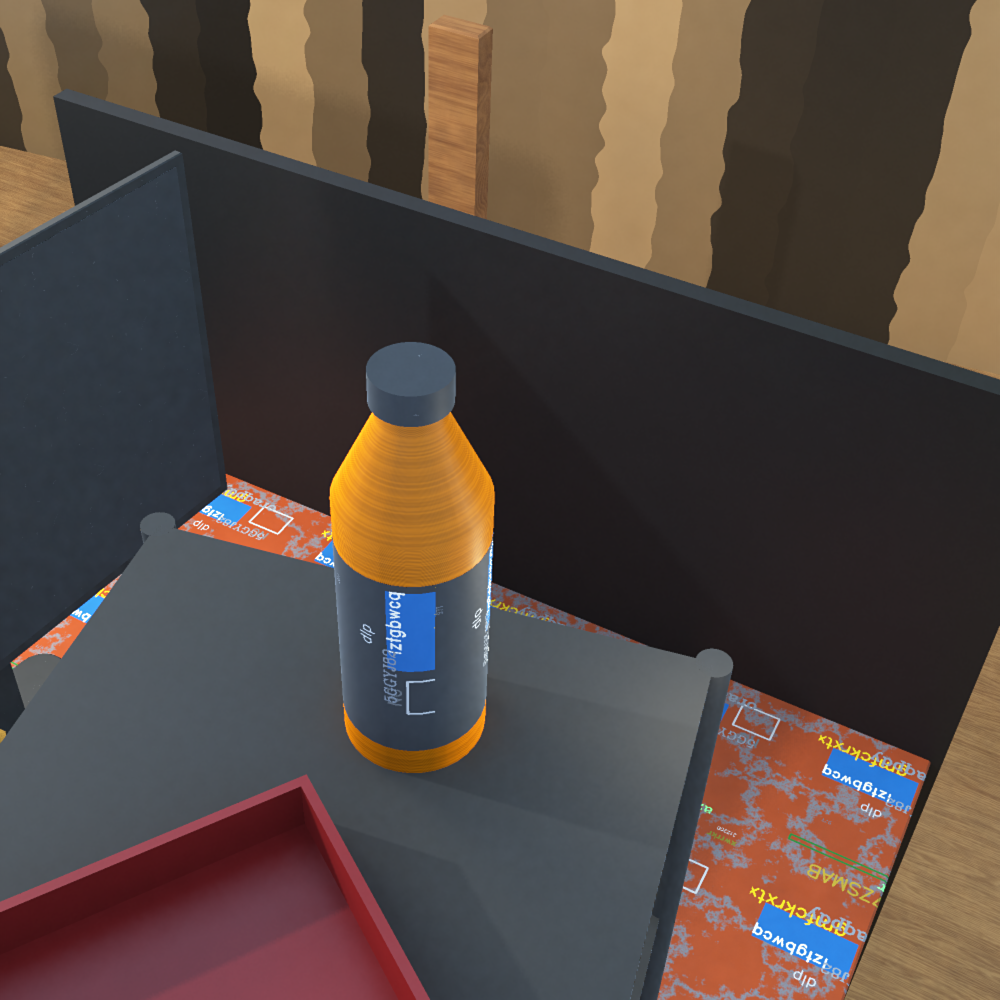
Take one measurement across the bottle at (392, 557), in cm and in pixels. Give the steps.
Actual size ≈ 5.8 cm
Edges: (333, 557), (491, 557)
Size in the image = 491 - 333 = 158 px
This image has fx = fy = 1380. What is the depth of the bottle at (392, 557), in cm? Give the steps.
Distance = focal length * actual size / size in the image = 1380 * 5.8 / 158 = 50.7 cm
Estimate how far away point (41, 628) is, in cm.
124.4
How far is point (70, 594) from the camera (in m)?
1.259
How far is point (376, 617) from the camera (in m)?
0.505
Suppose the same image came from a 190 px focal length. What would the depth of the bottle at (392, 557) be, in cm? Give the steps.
Distance = focal length * actual size / size in the image = 190 * 5.8 / 158 = 7.0 cm
